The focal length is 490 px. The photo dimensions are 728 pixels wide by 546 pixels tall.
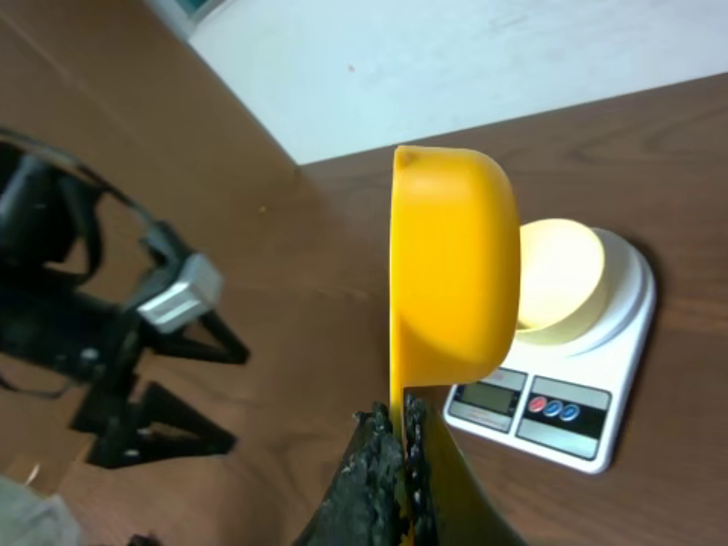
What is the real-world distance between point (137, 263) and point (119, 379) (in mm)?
700

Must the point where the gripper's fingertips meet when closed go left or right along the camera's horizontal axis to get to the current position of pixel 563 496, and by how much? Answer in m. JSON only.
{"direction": "right", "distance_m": 0.147}

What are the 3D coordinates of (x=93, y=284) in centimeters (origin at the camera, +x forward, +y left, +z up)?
(90.7, 48.7, -2.0)

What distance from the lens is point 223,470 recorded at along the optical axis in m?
0.63

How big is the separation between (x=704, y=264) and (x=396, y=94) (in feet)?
1.85

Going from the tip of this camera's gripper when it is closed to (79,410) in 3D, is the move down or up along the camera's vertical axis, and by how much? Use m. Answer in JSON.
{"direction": "down", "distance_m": 0.050}

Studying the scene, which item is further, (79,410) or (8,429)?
(8,429)

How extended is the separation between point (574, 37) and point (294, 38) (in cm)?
46.8

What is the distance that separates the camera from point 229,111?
3.515ft

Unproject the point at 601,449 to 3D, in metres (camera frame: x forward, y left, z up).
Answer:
(0.353, -0.175, -0.130)

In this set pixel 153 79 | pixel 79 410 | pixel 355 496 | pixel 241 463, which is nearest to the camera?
pixel 355 496

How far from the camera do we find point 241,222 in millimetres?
1094

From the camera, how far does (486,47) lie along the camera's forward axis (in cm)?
66.8

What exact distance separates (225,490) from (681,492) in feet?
1.61

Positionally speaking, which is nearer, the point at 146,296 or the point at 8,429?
the point at 146,296

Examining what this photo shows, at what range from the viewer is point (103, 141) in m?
0.91

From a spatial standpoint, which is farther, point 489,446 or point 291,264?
point 291,264

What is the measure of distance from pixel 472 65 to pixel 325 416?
0.52 metres

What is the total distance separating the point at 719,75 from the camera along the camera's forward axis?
1.750ft

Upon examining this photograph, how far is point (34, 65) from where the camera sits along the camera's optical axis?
33.05 inches

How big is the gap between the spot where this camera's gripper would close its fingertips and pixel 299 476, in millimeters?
493

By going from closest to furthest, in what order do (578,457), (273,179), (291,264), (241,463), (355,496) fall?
(355,496), (578,457), (241,463), (291,264), (273,179)

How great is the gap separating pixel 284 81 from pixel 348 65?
179mm

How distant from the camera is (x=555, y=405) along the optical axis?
0.39 m

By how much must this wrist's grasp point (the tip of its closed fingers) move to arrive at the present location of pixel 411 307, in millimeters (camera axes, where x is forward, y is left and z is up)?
(3, -5, 28)

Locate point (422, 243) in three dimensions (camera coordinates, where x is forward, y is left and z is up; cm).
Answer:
(9.8, -1.2, 0.6)

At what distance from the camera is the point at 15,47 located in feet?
2.70
